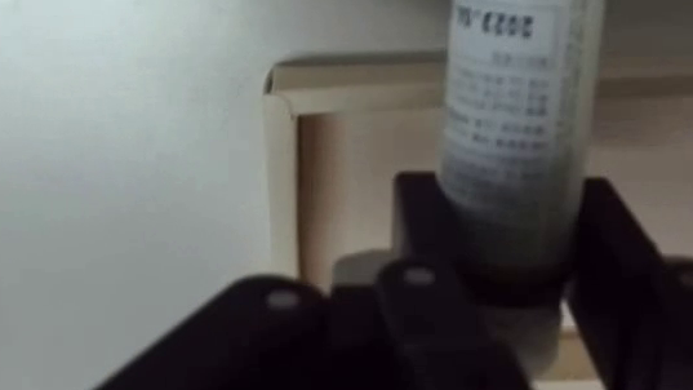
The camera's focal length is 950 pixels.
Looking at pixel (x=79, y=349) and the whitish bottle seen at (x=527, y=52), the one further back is pixel (x=79, y=349).
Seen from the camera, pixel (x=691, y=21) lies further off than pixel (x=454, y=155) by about 4in.
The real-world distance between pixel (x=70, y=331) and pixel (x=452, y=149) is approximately 6in.
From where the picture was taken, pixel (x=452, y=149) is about 6in away.
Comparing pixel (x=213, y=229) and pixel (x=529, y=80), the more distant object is pixel (x=213, y=229).
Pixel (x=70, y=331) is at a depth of 11in.
